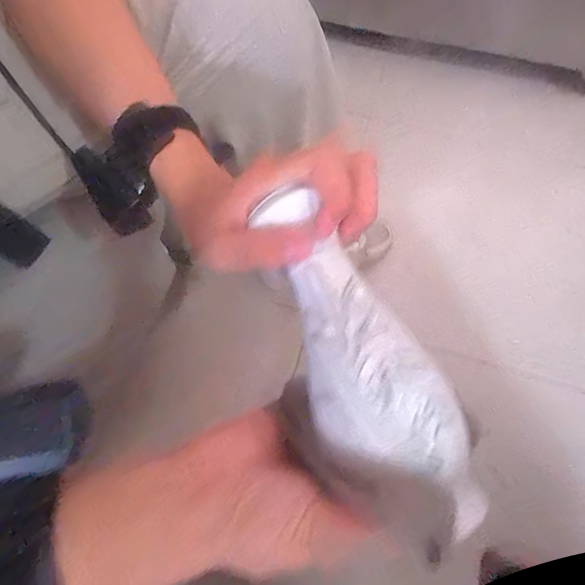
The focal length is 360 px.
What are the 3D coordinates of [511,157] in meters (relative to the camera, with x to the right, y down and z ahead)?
(0.669, -0.412, 1.087)

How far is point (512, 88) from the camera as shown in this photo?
3.458ft

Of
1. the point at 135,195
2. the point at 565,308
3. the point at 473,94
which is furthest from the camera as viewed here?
the point at 473,94

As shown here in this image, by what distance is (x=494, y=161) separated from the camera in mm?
1104

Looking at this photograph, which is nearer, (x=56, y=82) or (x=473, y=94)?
(x=56, y=82)

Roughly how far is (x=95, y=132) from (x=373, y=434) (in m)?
0.313

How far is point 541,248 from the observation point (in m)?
0.996

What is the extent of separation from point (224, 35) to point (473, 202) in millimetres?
1065

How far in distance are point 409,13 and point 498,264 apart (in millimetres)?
724

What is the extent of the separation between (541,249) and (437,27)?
63.9 cm

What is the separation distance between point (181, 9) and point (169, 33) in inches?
0.89

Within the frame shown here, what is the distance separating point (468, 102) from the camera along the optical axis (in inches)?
44.07

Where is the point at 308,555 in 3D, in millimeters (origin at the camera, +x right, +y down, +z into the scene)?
(7, 104, 141)

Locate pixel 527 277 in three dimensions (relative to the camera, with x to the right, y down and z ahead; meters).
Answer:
(0.662, -0.043, 1.001)

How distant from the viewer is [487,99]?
1113 mm

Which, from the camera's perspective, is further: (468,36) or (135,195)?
(468,36)

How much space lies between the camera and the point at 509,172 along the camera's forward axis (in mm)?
1090

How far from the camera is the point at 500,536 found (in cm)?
73.0

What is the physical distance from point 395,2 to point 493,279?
2.601 ft

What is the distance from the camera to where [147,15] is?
303 millimetres

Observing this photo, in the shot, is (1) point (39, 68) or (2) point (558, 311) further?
(2) point (558, 311)

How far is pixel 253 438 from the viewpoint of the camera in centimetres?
19.0

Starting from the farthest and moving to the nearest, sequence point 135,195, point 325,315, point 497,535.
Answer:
point 497,535, point 135,195, point 325,315
